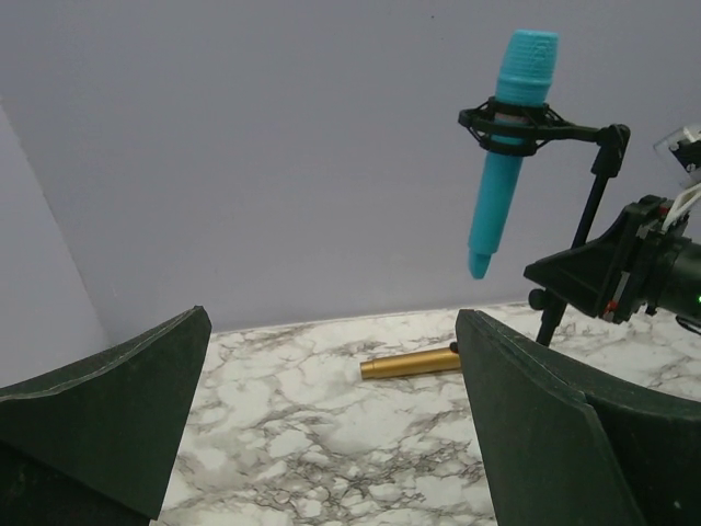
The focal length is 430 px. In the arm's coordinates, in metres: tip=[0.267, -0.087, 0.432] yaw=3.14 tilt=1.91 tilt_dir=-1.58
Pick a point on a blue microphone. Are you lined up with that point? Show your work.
Blue microphone: pixel (524, 81)
Going straight down, the gripper lands: below the picture
Error right in the picture ≈ 0.149 m
Error up in the picture ≈ 0.261 m
Picture right, in the arm's axes = (cos(yaw), sin(yaw)) = (cos(3.14), sin(3.14)) = (-1.000, 0.002)
Picture up, in the arm's axes = (-sin(yaw), cos(yaw)) = (-0.002, -1.000)
Move = error right * picture right + error up * picture up = 0.149 * (-1.000, 0.002) + 0.261 * (-0.002, -1.000) = (-0.150, -0.261) m
Goal = tip + move = (0.267, -0.087) + (-0.150, -0.261) = (0.117, -0.348) m
Distance to move = sqrt((-0.150)^2 + (-0.261)^2) = 0.301 m
Lined up (within 0.02 m)? 0.301 >= 0.02, so no
